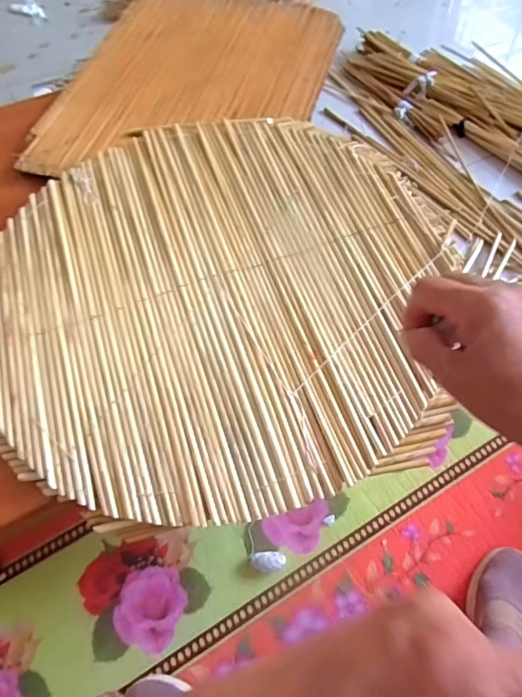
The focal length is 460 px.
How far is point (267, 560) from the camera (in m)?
0.637
